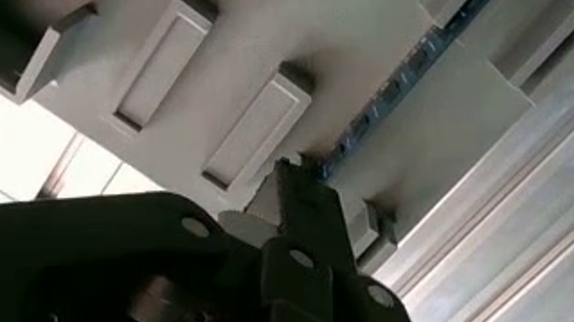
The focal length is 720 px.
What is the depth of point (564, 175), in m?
0.30
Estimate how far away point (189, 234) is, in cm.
11.7
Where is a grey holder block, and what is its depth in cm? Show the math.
Pixel: (184, 24)
Opposite edges: (118, 128), (201, 0)
Span in the image = √((201 − 118)² + (128 − 0)²) = 153 px
Actual span ≈ 6.0 cm
Distance from the camera = focal length × actual span / span in the image = 720 × 6.0 / 153 = 28.2 cm
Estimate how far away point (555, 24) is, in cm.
24.8
